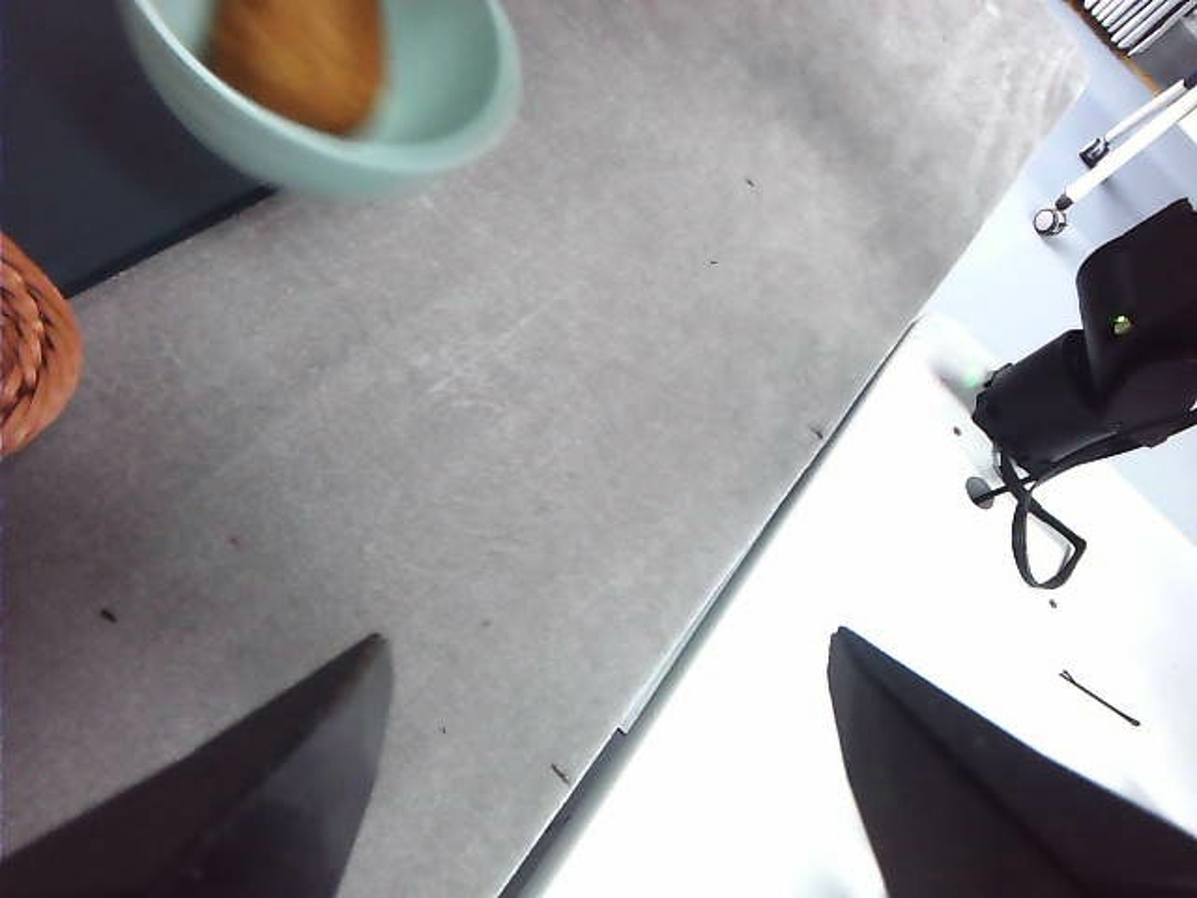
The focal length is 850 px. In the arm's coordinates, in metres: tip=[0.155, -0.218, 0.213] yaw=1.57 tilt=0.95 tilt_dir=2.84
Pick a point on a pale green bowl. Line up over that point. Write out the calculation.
Pale green bowl: at (446, 103)
Where the gripper would land: (385, 823)
Gap right in the picture ~ -0.020 m, after correcting for the viewing angle (in raw pixels, the point is right of the landing spot)
Gap up in the picture ~ 0.275 m
Picture right, in the arm's axes = (cos(yaw), sin(yaw)) = (cos(1.57), sin(1.57)) = (0.001, 1.000)
Picture up, in the arm's axes = (-sin(yaw), cos(yaw)) = (-1.000, 0.001)
Move = gap right * picture right + gap up * picture up = -0.020 * (0.001, 1.000) + 0.275 * (-1.000, 0.001) = (-0.275, -0.020) m
Target = tip + move = (0.155, -0.218) + (-0.275, -0.020) = (-0.120, -0.238) m
Length of the move = sqrt((-0.275)**2 + (-0.020)**2) = 0.276 m
Lined up before the move (within 0.02 m)? 0.276 >= 0.02, so no
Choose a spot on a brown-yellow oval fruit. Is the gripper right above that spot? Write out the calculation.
Brown-yellow oval fruit: at (305, 57)
Where the gripper would land: (385, 823)
Gap right in the picture ~ -0.076 m
Gap up in the picture ~ 0.258 m
Picture right, in the arm's axes = (cos(yaw), sin(yaw)) = (cos(1.57), sin(1.57)) = (0.001, 1.000)
Picture up, in the arm's axes = (-sin(yaw), cos(yaw)) = (-1.000, 0.001)
Move = gap right * picture right + gap up * picture up = -0.076 * (0.001, 1.000) + 0.258 * (-1.000, 0.001) = (-0.258, -0.076) m
Target = tip + move = (0.155, -0.218) + (-0.258, -0.076) = (-0.103, -0.294) m
Length of the move = sqrt((-0.258)**2 + (-0.076)**2) = 0.269 m
Lined up (within 0.02 m)? 0.269 >= 0.02, so no
